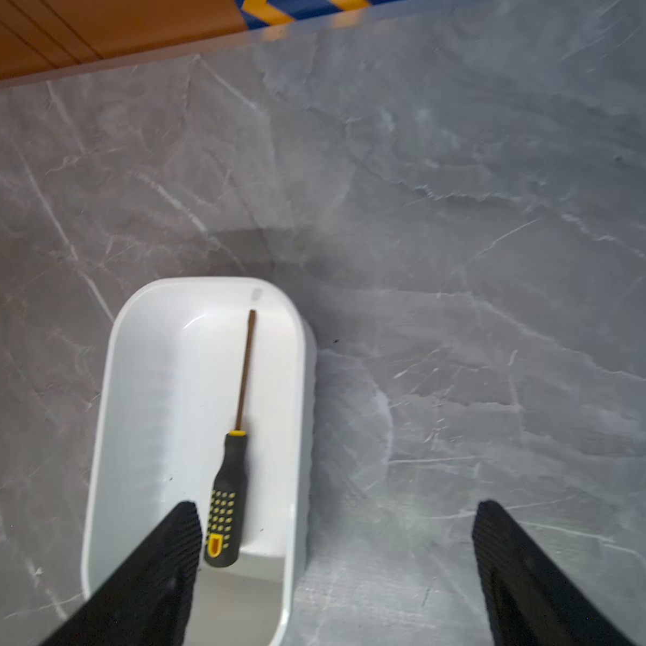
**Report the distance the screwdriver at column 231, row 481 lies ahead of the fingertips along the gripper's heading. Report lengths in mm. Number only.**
143

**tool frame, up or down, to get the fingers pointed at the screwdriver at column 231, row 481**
down

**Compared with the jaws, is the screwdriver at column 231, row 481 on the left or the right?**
left

